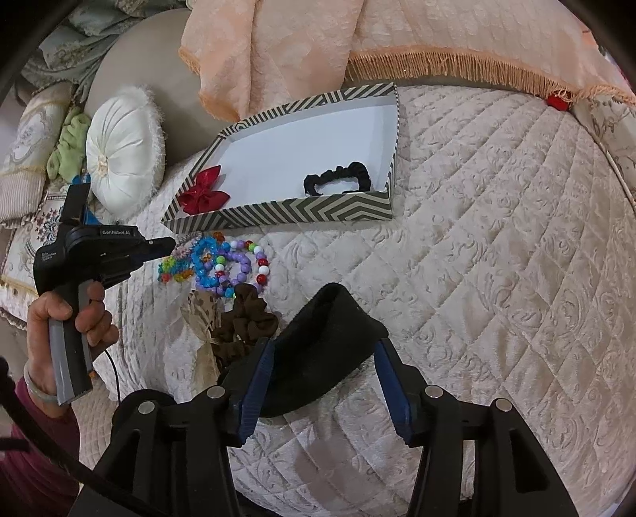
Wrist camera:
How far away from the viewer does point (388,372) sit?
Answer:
approximately 0.094 metres
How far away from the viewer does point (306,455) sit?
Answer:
approximately 0.142 metres
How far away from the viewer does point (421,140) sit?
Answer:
approximately 0.224 metres
